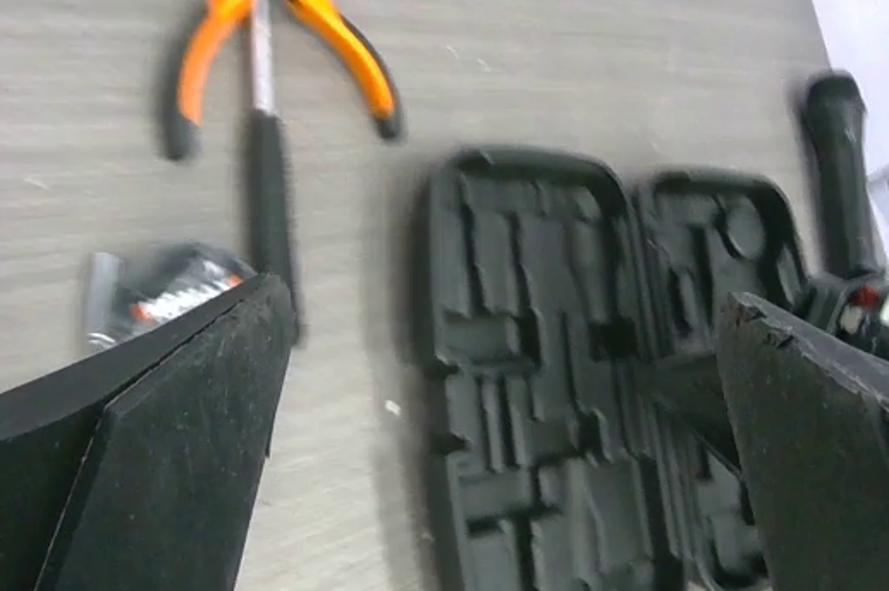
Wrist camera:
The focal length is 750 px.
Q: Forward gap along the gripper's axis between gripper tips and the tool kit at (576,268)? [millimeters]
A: Roughly 166 mm
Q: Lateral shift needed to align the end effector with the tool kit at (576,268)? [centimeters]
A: Right 3.6 cm
